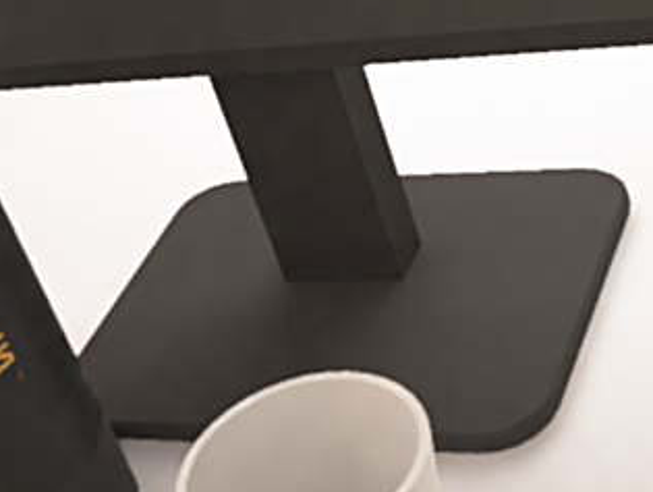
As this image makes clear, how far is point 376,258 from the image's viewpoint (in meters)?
0.691

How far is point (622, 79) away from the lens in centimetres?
79.0

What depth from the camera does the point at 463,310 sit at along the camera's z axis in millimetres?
666

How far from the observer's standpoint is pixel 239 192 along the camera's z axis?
78.9cm

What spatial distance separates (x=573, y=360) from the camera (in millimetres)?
629

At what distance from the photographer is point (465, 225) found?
0.713 meters

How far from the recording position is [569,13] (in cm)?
57.4
